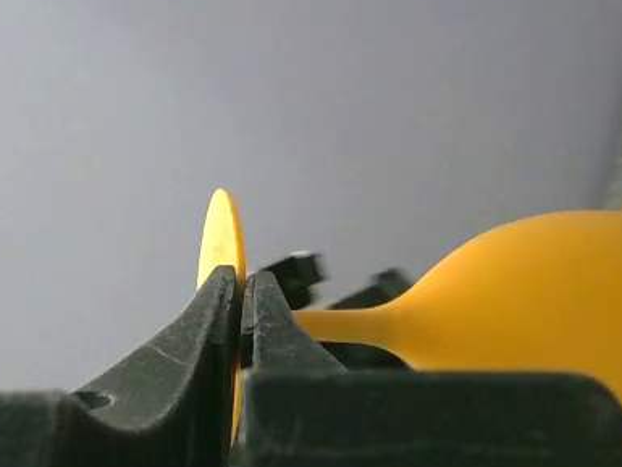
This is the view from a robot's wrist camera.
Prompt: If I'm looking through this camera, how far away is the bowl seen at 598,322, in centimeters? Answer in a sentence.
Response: Measured from the camera, the bowl seen at 598,322 is 18.0 cm away.

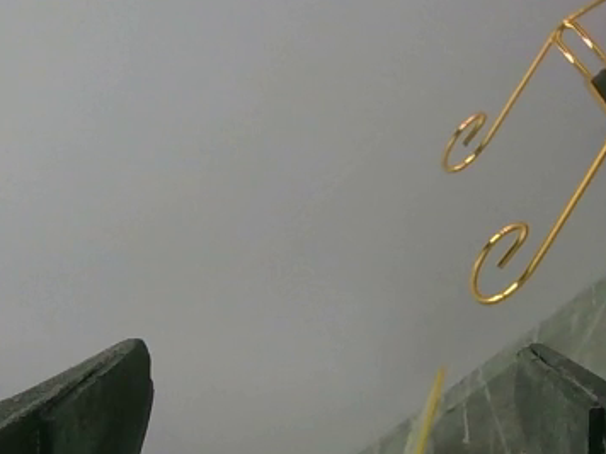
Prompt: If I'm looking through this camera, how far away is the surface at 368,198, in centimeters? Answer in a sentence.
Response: Measured from the camera, the surface at 368,198 is 68.1 cm away.

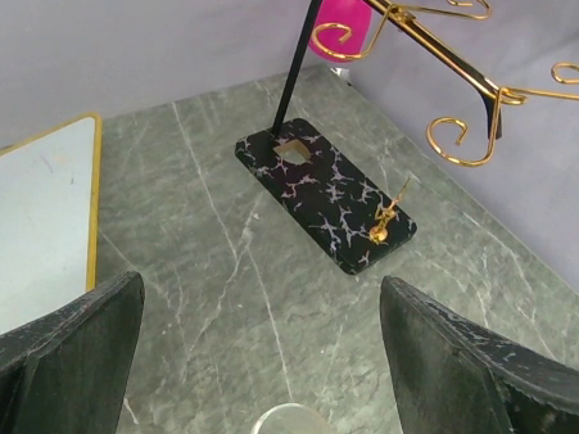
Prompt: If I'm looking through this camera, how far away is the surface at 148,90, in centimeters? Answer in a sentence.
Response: Measured from the camera, the surface at 148,90 is 74.3 cm away.

